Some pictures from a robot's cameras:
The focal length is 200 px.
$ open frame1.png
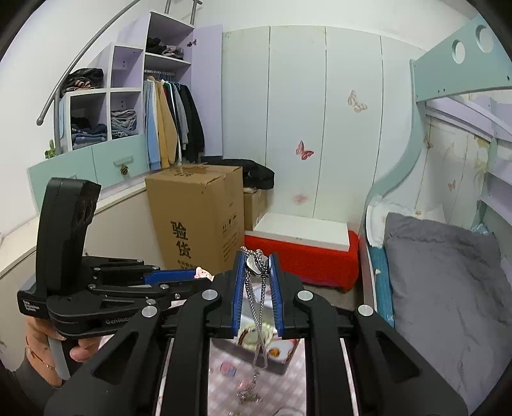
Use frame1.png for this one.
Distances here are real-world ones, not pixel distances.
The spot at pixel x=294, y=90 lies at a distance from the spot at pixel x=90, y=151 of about 125 centimeters.
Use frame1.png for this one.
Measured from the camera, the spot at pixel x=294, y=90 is 113 centimeters away.
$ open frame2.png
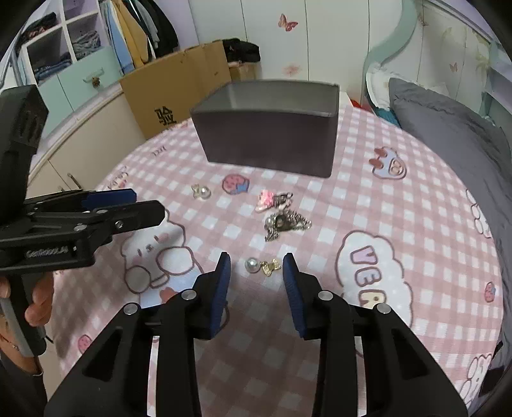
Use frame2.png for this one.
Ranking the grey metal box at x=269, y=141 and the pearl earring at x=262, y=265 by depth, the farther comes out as the grey metal box.
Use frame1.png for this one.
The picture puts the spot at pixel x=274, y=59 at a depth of 107 centimeters.
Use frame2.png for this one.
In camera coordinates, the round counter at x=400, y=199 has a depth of 15 centimeters.
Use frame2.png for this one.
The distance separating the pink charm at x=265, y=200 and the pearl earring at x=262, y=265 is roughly 6 centimeters.
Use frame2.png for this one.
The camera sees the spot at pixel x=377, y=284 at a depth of 11 centimeters.
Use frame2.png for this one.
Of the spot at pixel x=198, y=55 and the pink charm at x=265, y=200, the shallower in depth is the pink charm at x=265, y=200.
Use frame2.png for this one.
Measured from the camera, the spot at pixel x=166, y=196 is 20 centimeters away.
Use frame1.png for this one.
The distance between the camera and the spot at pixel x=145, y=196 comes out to 97 centimeters.
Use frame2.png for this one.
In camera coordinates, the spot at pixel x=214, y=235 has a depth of 16 centimeters.
